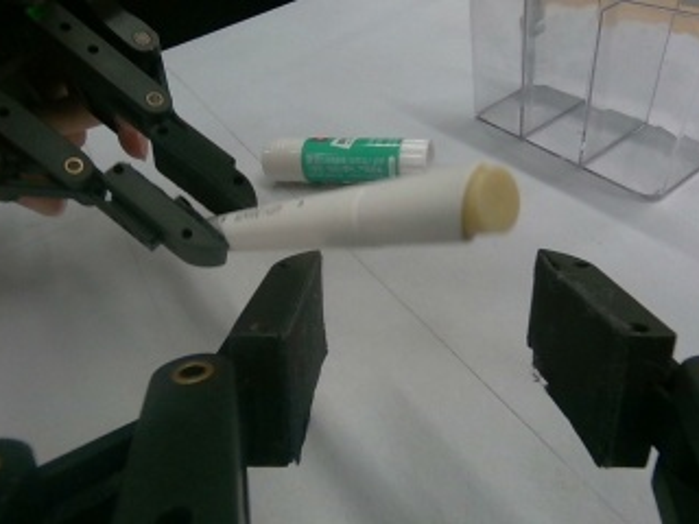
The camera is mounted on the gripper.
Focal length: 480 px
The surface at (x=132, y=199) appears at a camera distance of 5.6 in.
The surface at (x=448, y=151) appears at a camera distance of 10.9 in.
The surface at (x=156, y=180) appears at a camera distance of 12.7 in.
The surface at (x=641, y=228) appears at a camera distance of 8.1 in.
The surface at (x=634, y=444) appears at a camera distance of 2.8 in.
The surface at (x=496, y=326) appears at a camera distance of 7.4 in.
